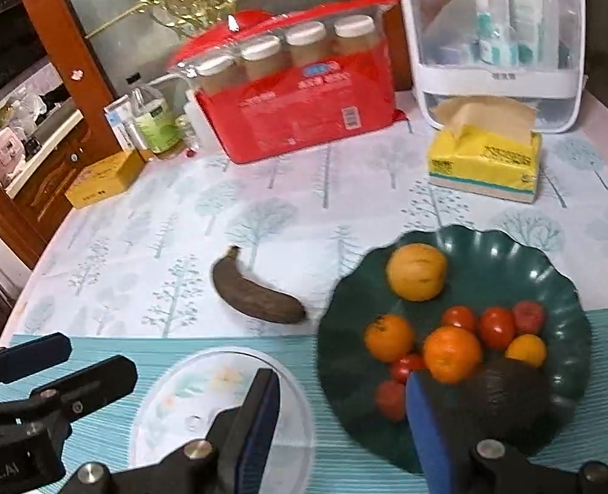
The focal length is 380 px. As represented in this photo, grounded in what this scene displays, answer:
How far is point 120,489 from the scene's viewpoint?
0.063 m

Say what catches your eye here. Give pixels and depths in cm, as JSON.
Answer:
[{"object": "overripe dark brown banana", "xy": [256, 295], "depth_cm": 35.9}, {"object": "yellow round fruit", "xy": [417, 270], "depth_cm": 30.0}, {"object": "yellow tissue box", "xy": [484, 161], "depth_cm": 37.1}, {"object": "dark green scalloped plate", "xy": [341, 301], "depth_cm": 33.4}, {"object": "white storage case", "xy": [493, 45], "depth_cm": 39.6}, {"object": "dark avocado", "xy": [512, 392], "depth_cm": 20.1}]

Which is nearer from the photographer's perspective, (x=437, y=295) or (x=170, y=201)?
(x=437, y=295)

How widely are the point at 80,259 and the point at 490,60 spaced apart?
717 mm

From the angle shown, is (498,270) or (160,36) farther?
(160,36)

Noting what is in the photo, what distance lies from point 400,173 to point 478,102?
0.145 m

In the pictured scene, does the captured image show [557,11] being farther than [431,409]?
Yes

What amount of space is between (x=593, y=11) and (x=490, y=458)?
3.376 meters

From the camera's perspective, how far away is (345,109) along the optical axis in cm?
52.3

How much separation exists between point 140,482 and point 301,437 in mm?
239

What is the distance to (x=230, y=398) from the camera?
323mm

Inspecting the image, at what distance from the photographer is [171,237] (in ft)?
1.719

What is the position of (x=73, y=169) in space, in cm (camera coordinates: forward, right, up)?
(150.4, -109.9, 39.0)

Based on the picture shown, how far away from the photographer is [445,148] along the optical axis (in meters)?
0.402

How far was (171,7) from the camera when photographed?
23.22 inches

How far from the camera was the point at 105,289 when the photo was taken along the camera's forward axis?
49.7 cm

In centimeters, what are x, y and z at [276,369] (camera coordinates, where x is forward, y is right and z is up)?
(33.0, -2.7, -11.2)

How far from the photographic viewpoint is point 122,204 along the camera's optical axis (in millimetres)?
655
